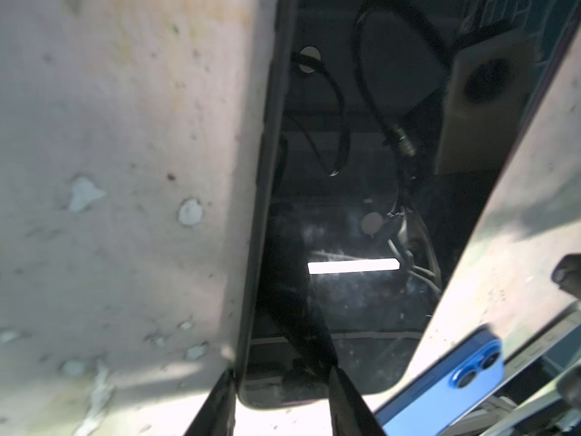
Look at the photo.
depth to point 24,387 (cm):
6.3
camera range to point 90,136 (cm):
5.2
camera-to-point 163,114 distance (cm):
5.5
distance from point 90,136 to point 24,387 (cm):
7.0
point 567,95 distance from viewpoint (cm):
10.0
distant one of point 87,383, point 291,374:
point 291,374
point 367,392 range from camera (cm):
11.1
